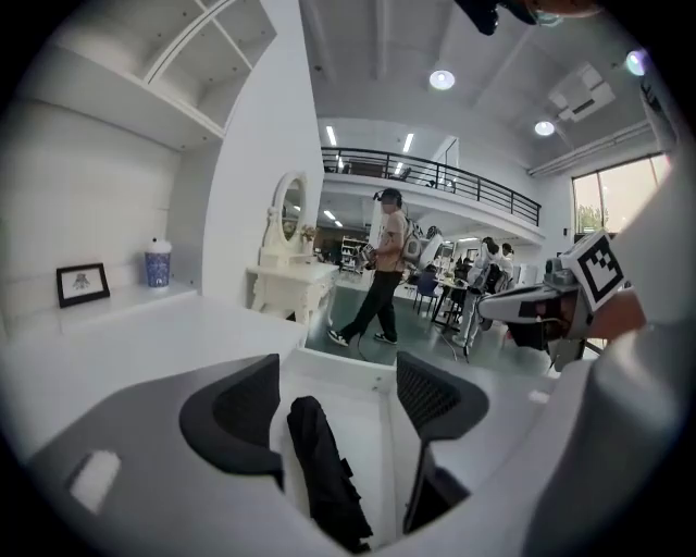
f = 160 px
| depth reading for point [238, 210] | 80 cm |
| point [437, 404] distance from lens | 5 cm |
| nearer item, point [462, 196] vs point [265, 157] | point [265, 157] |
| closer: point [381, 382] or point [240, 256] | point [381, 382] |
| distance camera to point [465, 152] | 351 cm |
